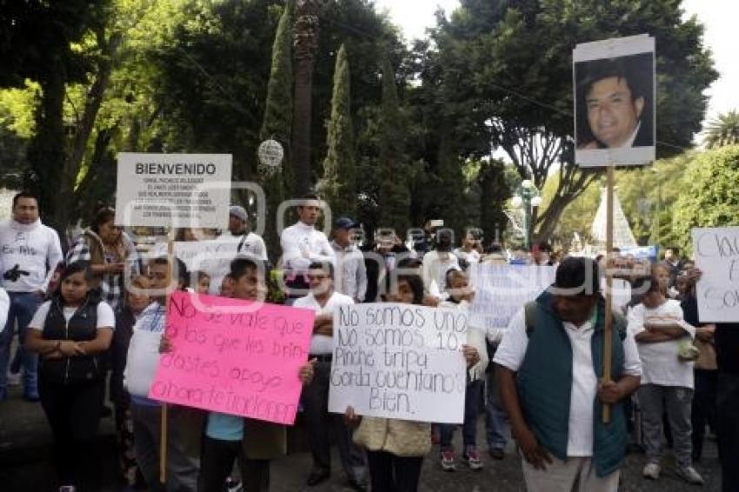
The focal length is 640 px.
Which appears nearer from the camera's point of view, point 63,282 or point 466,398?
point 63,282

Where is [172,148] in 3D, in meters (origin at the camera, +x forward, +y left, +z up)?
(29.27, 9.01, 4.48)

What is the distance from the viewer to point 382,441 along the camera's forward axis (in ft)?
12.3

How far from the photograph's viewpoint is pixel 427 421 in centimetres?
375

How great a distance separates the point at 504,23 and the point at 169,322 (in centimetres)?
1974

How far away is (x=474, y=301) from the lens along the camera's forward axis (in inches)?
237

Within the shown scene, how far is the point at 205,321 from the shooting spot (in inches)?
155

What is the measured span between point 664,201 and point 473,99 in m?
40.9

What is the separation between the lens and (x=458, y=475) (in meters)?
5.66

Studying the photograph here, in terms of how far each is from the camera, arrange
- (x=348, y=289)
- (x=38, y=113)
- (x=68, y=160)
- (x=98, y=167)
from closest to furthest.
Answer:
1. (x=348, y=289)
2. (x=38, y=113)
3. (x=68, y=160)
4. (x=98, y=167)

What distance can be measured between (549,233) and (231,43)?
1527cm

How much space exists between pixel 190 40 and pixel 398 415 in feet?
77.9

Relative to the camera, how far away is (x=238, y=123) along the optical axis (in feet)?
83.0

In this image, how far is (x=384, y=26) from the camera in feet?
85.5

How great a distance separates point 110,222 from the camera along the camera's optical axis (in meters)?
5.93

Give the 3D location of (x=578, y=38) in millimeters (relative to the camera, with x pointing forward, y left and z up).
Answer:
(20000, -6539, 6485)

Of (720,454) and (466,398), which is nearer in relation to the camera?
(720,454)

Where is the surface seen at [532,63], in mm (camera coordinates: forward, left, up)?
(21109, -5381, 6012)

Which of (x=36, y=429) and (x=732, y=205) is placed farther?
(x=732, y=205)

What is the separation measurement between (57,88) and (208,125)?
9881mm

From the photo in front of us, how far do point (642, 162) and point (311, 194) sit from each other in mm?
3901

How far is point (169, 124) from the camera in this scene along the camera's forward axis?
92.8 ft

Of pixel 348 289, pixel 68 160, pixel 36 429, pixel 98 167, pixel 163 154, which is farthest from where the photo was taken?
pixel 98 167
